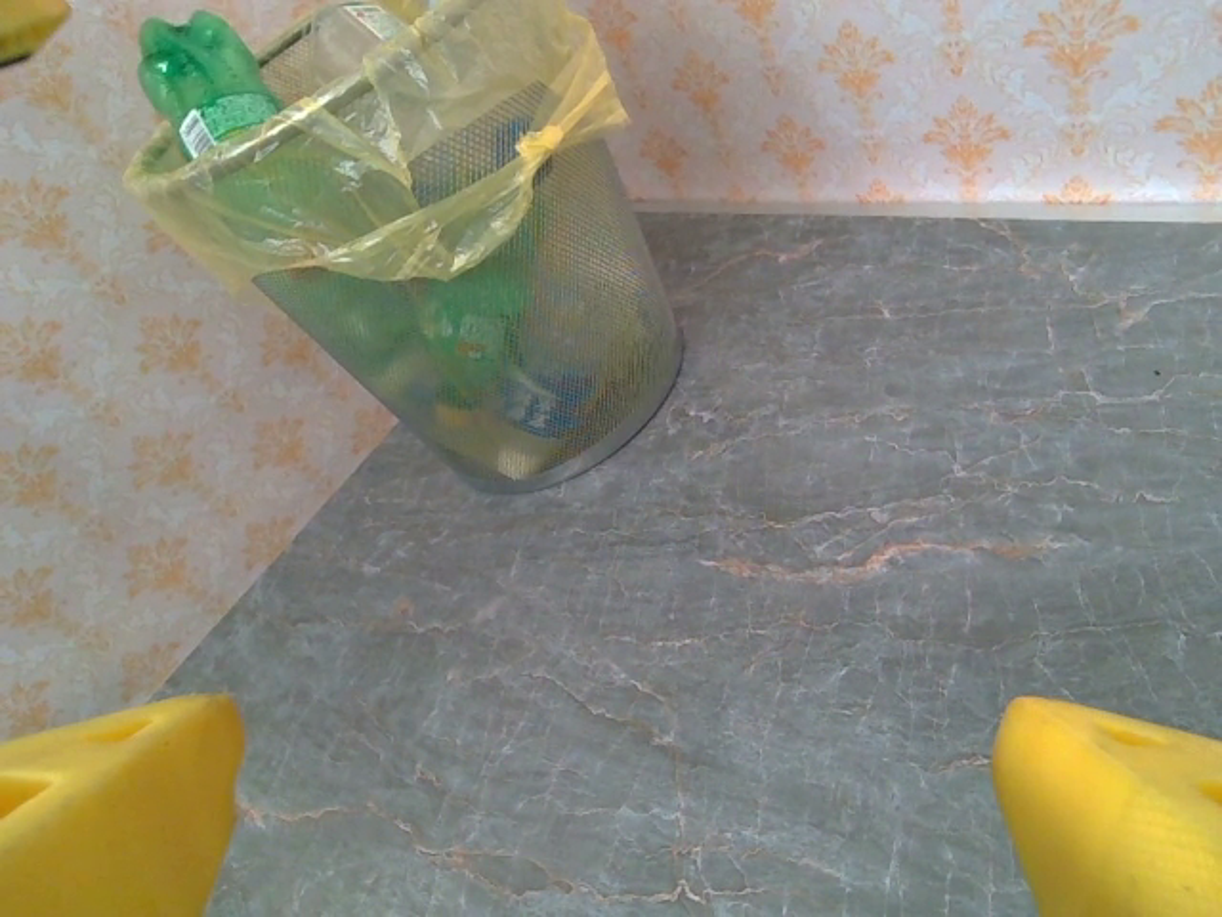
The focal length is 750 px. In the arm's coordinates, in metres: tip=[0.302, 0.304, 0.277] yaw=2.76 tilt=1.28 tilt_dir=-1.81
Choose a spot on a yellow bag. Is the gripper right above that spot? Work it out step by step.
Yellow bag: at (480, 182)
Going straight down, the gripper lands: below the image
Offset right in the image ≈ -0.088 m
Offset up in the image ≈ 0.299 m
Image right, in the arm's axes = (cos(yaw), sin(yaw)) = (cos(2.76), sin(2.76)) = (-0.928, 0.372)
Image up, in the arm's axes = (-sin(yaw), cos(yaw)) = (-0.372, -0.928)
Move = offset right × image right + offset up × image up = -0.088 × (-0.928, 0.372) + 0.299 × (-0.372, -0.928) = (-0.030, -0.310) m
Target = tip + move = (0.302, 0.304) + (-0.030, -0.310) = (0.272, -0.006) m
Length of the move = √((-0.030)² + (-0.310)²) = 0.311 m
Lined up (within 0.02 m)? 0.311 ≥ 0.02, so no
